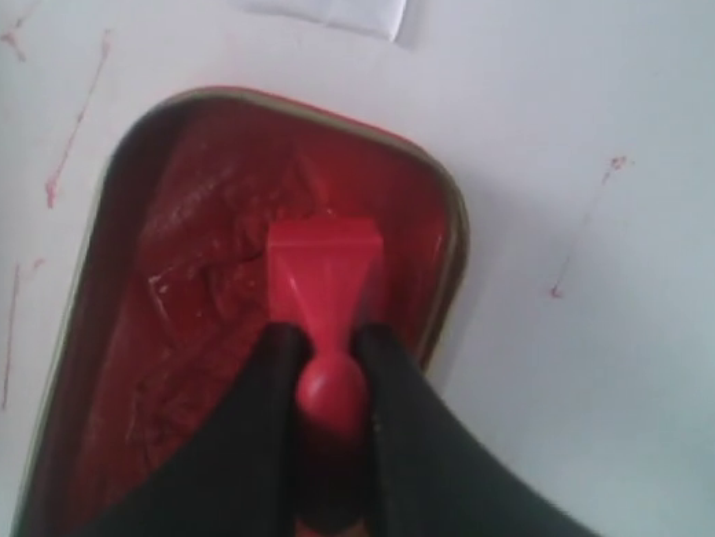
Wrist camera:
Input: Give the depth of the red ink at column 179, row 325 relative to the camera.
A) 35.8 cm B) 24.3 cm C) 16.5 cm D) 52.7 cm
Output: C
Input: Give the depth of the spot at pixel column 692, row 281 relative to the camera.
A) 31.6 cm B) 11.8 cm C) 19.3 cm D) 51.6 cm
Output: C
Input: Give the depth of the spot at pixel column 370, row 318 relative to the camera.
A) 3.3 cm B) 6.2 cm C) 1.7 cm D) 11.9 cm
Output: D
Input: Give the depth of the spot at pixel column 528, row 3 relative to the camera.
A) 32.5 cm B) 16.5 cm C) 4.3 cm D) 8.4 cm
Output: B
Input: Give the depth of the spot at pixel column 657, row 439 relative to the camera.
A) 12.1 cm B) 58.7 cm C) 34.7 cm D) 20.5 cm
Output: D
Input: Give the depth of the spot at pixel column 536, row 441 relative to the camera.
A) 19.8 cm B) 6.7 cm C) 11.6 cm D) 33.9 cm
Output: A
